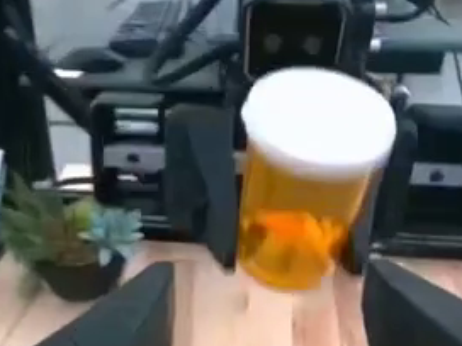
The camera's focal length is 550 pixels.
Which has the shorter real-world length, the white cap seen at (320, 121) or the small potted plant?
Options: the white cap | the small potted plant
Answer: the white cap
Which horizontal direction does the white cap seen at (320, 121) take toward the small potted plant in this image, right or left?
Options: right | left
Answer: left
The small potted plant is where the white cap seen at (320, 121) needs to go. Does it have to move closer to the camera or farther from the camera?
Options: closer | farther
Answer: farther
With the small potted plant as the fixed target, is the white cap seen at (320, 121) moved down or up in the image?
Options: down | up
Answer: down
